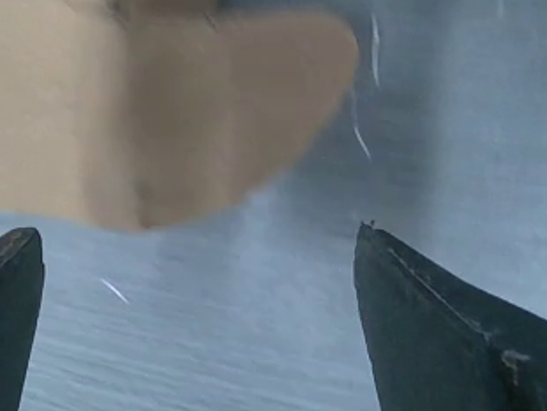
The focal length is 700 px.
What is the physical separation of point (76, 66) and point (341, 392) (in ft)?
0.43

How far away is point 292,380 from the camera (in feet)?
0.74

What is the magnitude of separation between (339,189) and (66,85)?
88mm

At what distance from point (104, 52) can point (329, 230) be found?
9.1cm

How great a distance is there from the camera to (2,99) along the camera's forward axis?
0.16 m

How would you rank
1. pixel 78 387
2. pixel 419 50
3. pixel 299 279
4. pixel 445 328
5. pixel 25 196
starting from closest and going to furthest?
pixel 445 328, pixel 25 196, pixel 419 50, pixel 299 279, pixel 78 387

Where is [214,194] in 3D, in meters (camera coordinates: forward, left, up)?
(0.177, 0.015, 0.003)

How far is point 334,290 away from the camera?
0.22 m

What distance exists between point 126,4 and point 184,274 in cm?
10.1

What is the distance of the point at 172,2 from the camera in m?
0.17

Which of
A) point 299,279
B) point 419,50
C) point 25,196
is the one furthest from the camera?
point 299,279

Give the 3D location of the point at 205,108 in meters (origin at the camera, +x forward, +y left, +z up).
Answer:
(0.165, 0.016, 0.023)

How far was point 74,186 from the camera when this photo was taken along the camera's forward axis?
0.17 m

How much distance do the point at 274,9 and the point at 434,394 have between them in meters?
0.13

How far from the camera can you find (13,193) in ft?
0.56

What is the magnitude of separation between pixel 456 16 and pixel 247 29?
0.06 metres

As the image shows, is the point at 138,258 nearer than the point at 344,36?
No

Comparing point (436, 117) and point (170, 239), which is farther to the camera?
point (170, 239)

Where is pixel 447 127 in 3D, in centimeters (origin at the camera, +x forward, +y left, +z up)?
(19.8, -4.8, 2.2)

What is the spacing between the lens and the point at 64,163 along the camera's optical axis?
0.535 ft

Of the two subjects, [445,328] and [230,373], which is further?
[230,373]

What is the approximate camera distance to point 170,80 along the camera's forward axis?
0.518 feet

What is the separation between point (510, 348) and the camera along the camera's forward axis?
0.09 meters
